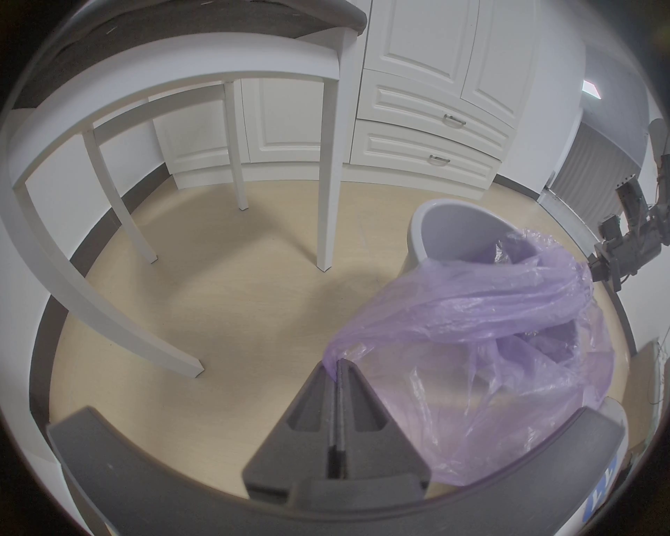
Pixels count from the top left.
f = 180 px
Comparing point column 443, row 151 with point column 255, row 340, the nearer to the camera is point column 255, row 340.
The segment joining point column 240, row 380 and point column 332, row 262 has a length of 31.2 cm.
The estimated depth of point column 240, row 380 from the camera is 24.9 cm.
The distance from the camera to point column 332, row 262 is 43.5 cm.
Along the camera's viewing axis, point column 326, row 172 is 24.3 cm out.
